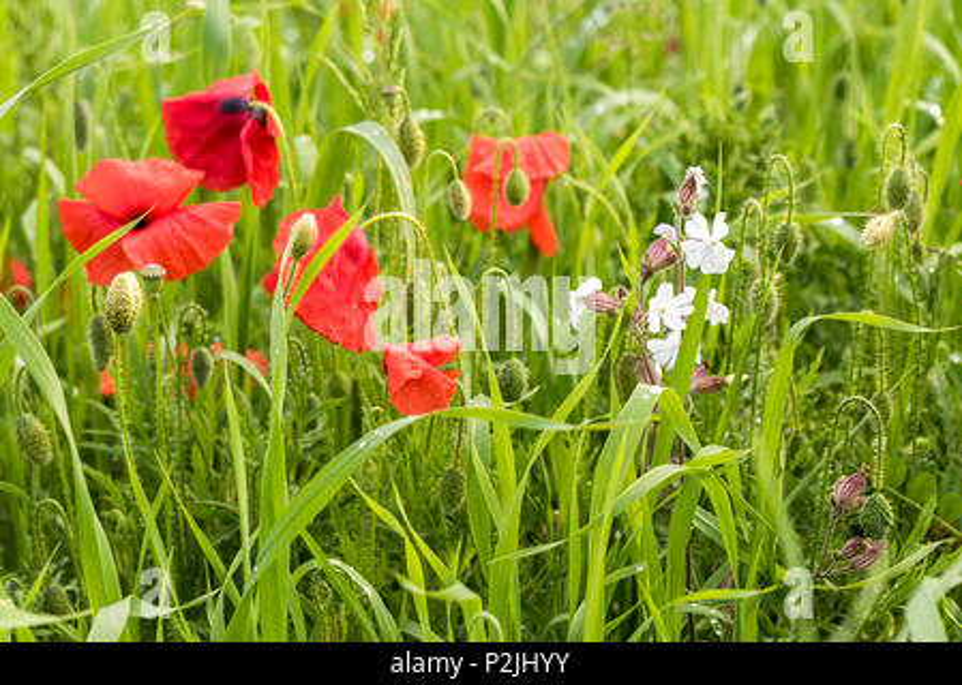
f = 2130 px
Input: Depth-wise, the spot at pixel (725, 148) or the red poppy flower near (155, 230): which comes first? Reply in plain English.
Output: When the spot at pixel (725, 148) and the red poppy flower near (155, 230) are compared by distance to the camera, the closer is the red poppy flower near (155, 230).
Input: Which of the two, the spot at pixel (755, 140) or the spot at pixel (288, 525), is further from the camera? Reply in plain English.
Output: Between the spot at pixel (755, 140) and the spot at pixel (288, 525), the more distant from the lens is the spot at pixel (755, 140).
Input: is the camera less than 40 cm away from the white campion flower near (708, 245)
Output: No.
Input: Guess how far the poppy petal near (138, 187) is from the lens. A rough figure will do. Reply in plain English.
Output: In this image, the depth of the poppy petal near (138, 187) is roughly 82 cm.
